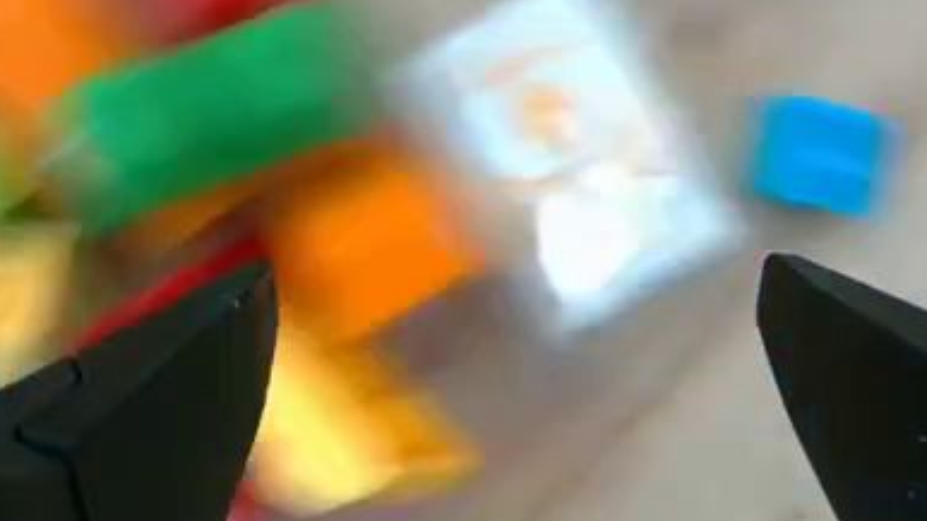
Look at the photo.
Query: For the next grasp on the light-blue block at (827, 142), shift left or shift right?
Result: Should be right.
Query: What forward distance along the gripper's axis separates the fingertips from the light-blue block at (827, 142)?
Result: 4.8 in or so.
